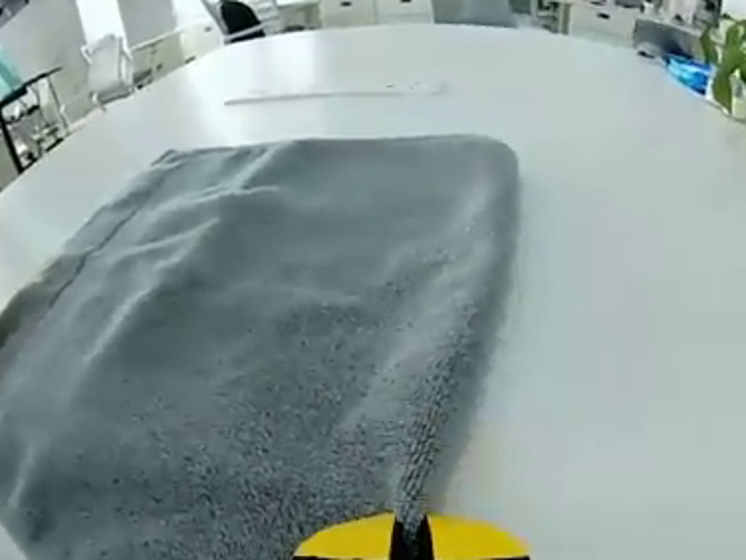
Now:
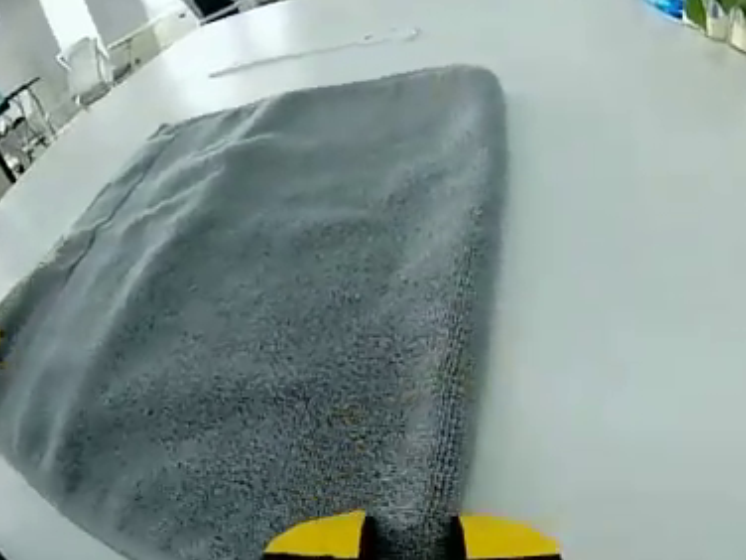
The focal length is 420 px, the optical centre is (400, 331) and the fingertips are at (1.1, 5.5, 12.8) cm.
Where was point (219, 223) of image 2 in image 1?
[208, 280]
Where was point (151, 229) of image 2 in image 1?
[140, 271]
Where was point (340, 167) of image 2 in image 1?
[342, 237]
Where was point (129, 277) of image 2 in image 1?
[111, 321]
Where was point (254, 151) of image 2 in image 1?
[253, 205]
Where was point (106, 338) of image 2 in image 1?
[81, 385]
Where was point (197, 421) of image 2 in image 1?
[164, 501]
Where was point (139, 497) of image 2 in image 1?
out of view
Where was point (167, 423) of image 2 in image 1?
[135, 496]
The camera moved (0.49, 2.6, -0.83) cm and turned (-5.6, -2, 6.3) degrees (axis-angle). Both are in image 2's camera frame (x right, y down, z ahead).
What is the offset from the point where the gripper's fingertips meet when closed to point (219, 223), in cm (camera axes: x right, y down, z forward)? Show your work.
Same point in image 1: (208, 280)
Lens distortion: too large to triangulate
Depth ~ 22.8 cm
Right of the camera ~ -10.8 cm
Down from the camera ~ -6.4 cm
Offset = (right, down, depth) - fingertips = (-10.8, -6.4, 22.8) - (1.1, 5.5, 12.8) = (-11.9, -11.9, 10.0) cm
If I closed now, would that point be between the fingertips? no
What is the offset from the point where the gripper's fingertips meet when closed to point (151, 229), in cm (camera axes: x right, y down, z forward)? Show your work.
Same point in image 1: (140, 271)
Lens distortion: too large to triangulate
Depth ~ 24.7 cm
Right of the camera ~ -17.2 cm
Down from the camera ~ -7.0 cm
Offset = (right, down, depth) - fingertips = (-17.2, -7.0, 24.7) - (1.1, 5.5, 12.8) = (-18.3, -12.5, 11.9) cm
If I closed now, would that point be between the fingertips? no
